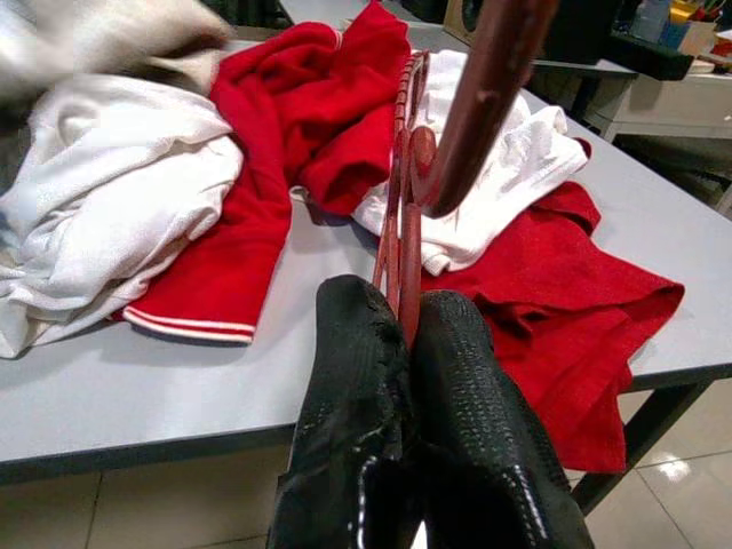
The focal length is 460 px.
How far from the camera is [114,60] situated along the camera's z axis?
25.9 centimetres

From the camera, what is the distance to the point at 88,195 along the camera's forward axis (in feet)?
0.648

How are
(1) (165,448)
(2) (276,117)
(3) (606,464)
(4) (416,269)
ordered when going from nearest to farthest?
1. (4) (416,269)
2. (1) (165,448)
3. (3) (606,464)
4. (2) (276,117)

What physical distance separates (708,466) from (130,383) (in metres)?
1.233

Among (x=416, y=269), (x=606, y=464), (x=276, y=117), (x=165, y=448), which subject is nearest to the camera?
(x=416, y=269)

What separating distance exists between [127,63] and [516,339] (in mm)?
268

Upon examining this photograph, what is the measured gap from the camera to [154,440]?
0.179m

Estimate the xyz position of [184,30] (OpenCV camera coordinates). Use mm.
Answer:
(-115, -157, 295)

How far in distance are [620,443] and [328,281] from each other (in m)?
0.205

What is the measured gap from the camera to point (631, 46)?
91.0 cm

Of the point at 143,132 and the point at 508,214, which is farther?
the point at 508,214

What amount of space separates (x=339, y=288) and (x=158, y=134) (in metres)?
0.175

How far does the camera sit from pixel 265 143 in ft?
0.947

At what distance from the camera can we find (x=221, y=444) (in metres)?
0.187

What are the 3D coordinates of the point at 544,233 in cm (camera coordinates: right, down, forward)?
(12.8, -2.8, 32.3)

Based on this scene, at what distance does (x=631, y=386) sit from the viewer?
24.8cm

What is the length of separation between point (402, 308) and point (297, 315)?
169 millimetres

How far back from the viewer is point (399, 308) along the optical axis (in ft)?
0.265

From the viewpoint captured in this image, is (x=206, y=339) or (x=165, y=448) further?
(x=206, y=339)

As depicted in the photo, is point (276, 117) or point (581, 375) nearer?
point (581, 375)

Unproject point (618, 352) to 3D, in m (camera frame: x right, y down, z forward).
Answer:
(0.138, 0.042, 0.248)

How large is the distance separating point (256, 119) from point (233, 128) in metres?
0.022

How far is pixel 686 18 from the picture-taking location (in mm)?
917
